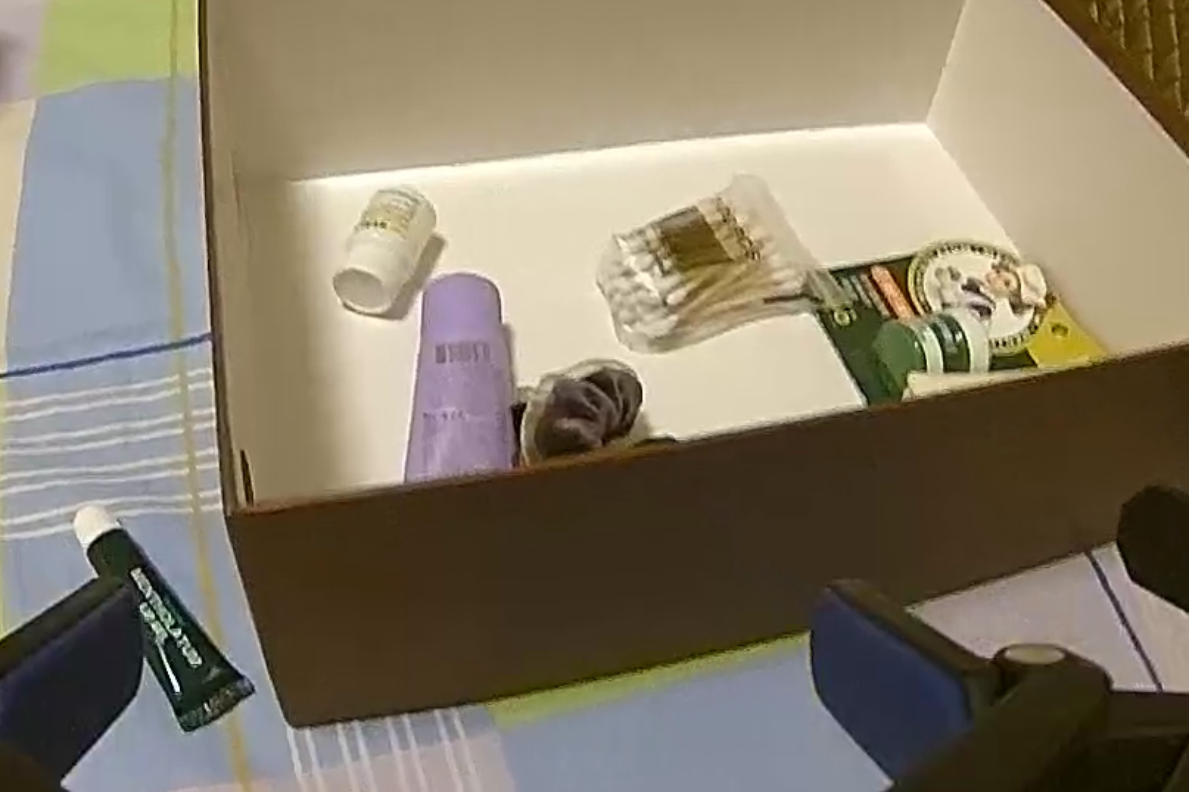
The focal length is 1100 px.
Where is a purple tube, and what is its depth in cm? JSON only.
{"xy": [461, 377], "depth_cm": 36.9}
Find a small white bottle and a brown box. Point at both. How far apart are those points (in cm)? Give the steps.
Small white bottle: at (389, 245), depth: about 40.7 cm
Brown box: at (649, 595), depth: about 28.2 cm
Gap across the image: about 12.8 cm
Depth gap = 40.7 - 28.2 = 12.5 cm
Straight-line distance = sqrt(gap across the image^2 + depth gap^2) = sqrt(12.8^2 + 12.5^2) = 17.9 cm
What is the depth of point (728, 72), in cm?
46.9
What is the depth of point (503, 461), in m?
0.35
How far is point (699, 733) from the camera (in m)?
0.31
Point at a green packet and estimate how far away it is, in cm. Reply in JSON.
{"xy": [961, 317], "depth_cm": 38.5}
